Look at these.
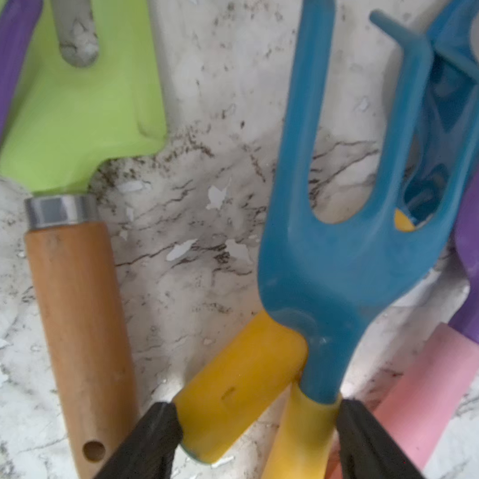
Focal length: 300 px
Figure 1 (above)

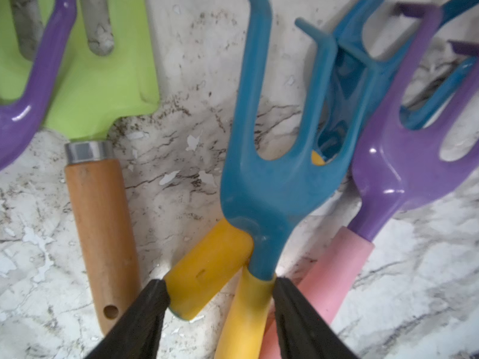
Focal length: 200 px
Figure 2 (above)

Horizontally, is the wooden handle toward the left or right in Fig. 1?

left

